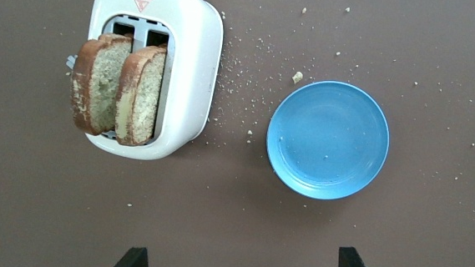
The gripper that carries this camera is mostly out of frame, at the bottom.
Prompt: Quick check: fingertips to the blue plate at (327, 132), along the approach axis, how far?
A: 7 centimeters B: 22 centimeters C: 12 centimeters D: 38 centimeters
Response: D

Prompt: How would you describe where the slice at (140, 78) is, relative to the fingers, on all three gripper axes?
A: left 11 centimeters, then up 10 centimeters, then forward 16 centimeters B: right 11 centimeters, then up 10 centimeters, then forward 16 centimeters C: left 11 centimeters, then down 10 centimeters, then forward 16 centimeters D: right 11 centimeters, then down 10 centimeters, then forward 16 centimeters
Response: A

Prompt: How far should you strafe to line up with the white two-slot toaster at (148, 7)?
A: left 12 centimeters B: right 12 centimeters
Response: A

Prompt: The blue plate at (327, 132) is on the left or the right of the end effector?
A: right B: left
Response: A

